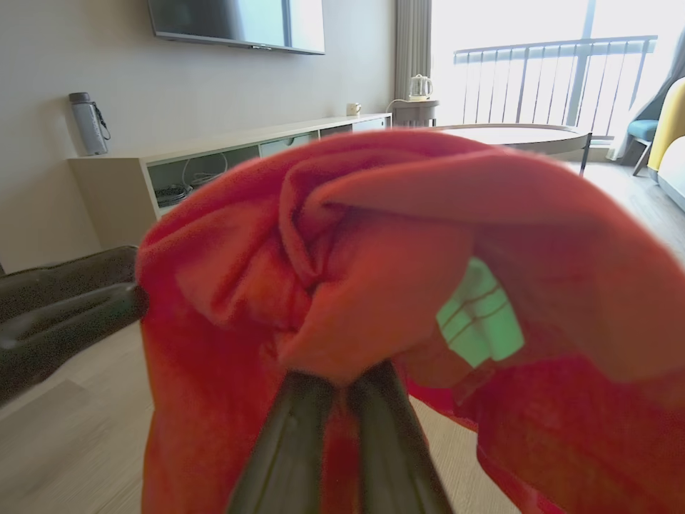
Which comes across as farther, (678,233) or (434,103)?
(434,103)

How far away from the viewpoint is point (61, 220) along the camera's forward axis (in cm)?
117.9

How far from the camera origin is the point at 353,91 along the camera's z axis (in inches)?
101.30

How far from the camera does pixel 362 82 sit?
2.640 metres

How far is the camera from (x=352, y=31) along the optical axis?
241.7 centimetres

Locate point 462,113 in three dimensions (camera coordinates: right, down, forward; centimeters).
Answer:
(111.2, -133.0, 325.7)

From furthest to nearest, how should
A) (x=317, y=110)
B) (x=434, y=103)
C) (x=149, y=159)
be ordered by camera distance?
(x=434, y=103) > (x=317, y=110) > (x=149, y=159)

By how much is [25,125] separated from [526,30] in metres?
3.340

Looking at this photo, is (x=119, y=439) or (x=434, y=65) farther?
(x=434, y=65)

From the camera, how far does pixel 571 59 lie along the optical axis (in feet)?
9.105

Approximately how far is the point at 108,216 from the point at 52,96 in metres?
0.411

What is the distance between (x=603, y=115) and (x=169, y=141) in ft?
10.669

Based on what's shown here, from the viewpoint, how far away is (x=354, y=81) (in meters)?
2.568

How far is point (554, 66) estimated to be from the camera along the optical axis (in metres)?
2.847

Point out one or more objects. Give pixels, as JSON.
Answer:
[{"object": "pinched fabric", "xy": [453, 215]}, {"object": "low TV cabinet", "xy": [225, 156]}]

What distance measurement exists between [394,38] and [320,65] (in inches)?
44.44

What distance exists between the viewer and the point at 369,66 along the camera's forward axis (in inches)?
105.80

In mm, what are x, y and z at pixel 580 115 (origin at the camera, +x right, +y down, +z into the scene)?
(1987, -1184, 2917)
